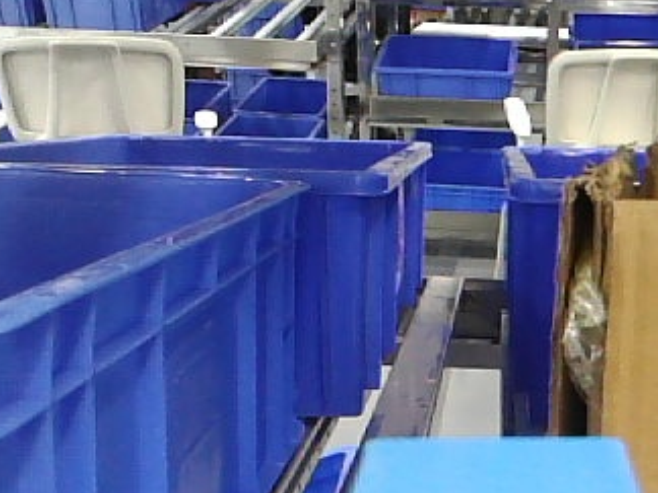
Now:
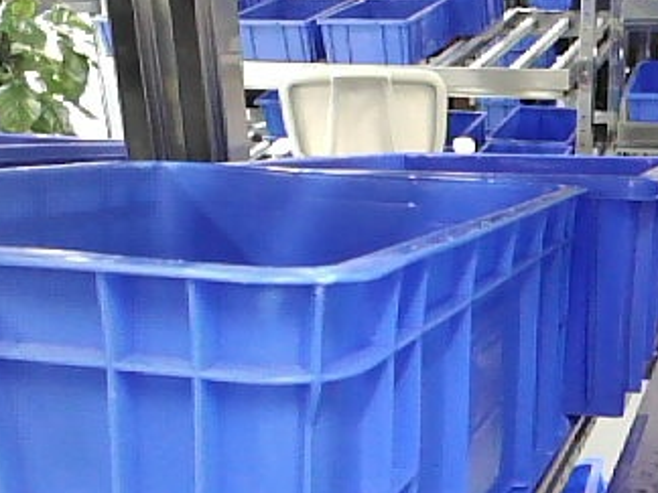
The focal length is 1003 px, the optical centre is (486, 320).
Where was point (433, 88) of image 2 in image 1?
[168, 58]
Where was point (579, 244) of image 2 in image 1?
[306, 242]
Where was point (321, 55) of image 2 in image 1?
[41, 19]
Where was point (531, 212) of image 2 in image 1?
[237, 220]
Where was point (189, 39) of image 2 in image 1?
out of view
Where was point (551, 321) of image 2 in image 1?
[275, 327]
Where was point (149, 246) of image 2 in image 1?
out of view
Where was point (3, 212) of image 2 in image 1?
out of view
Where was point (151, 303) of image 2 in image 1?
out of view
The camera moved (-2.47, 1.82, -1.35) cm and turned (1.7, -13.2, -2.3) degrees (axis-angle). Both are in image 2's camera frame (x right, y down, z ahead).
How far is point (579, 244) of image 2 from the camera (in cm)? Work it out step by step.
In image 1: (306, 242)
Lens distortion: small
With the camera's turn undone = (306, 242) rotated by (-1.7, 13.2, 2.3) degrees = (542, 270)
Shift in x = 542 - 579 = -37 px
Pixels from centre = 542 - 486 = 56 px
Depth = (focal length * move right - pixels from centre * move ahead) / shift = (1003 * (-2.47) - 56 * (-1.35)) / (-37) = (-2477.41 - (-75.6)) / (-37) = -2401.81 / (-37) = 64.9 cm
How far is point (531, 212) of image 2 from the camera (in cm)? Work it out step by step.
In image 1: (237, 220)
Lens distortion: small
With the camera's turn undone = (237, 220) rotated by (-1.7, 13.2, 2.3) degrees = (477, 248)
Shift in x = 477 - 531 = -54 px
Pixels from centre = 477 - 486 = -9 px
Depth = (focal length * move right - pixels from centre * move ahead) / shift = (1003 * (-2.47) - (-9) * (-1.35)) / (-54) = (-2477.41 - 12.15) / (-54) = -2489.56 / (-54) = 46.1 cm
